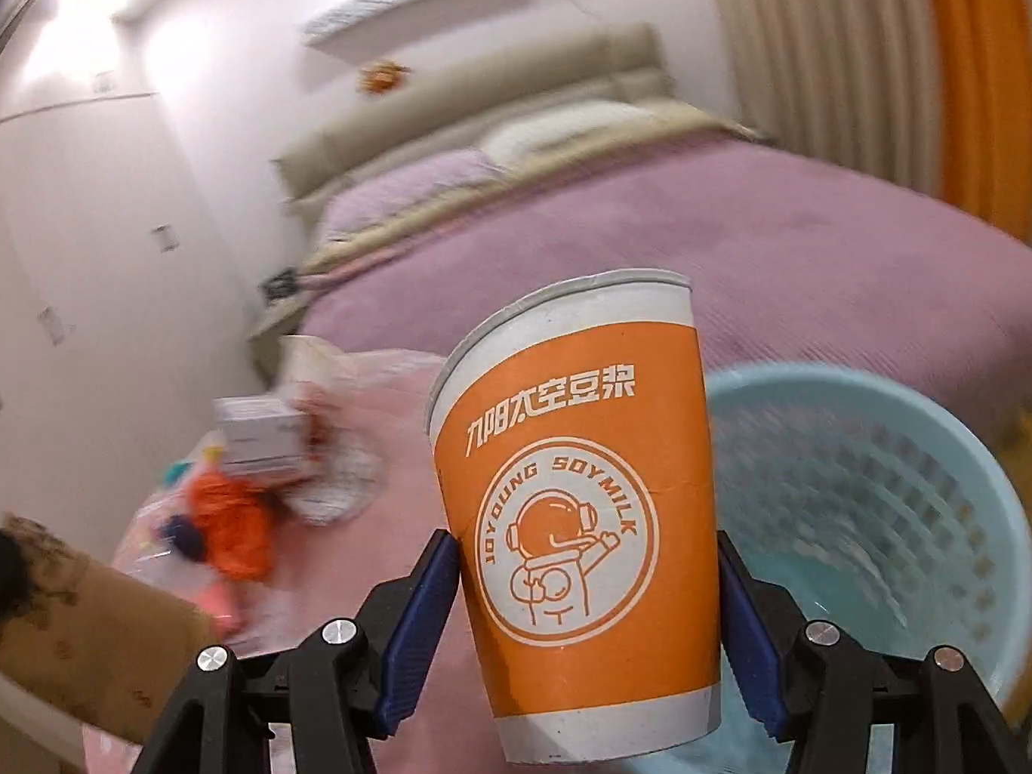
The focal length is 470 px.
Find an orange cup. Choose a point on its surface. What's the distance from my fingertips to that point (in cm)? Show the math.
Where the fingertips would meet: at (589, 557), depth ≈ 12.9 cm
Orange cup: at (566, 423), depth ≈ 10.7 cm
Forward = object depth - fingertip depth = 10.7 - 12.9 = -2.2 cm
Right of the fingertips ≈ -0.5 cm
Down from the fingertips ≈ -3.8 cm
Total distance = sqrt(forward^2 + right^2 + down^2) = sqrt((-2.2)^2 + (-0.5)^2 + (-3.8)^2) = 4.4 cm
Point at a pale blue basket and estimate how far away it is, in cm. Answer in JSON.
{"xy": [855, 494], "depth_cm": 30.7}
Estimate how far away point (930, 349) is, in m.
0.500
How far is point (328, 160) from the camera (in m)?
1.568
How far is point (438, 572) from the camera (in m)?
0.101
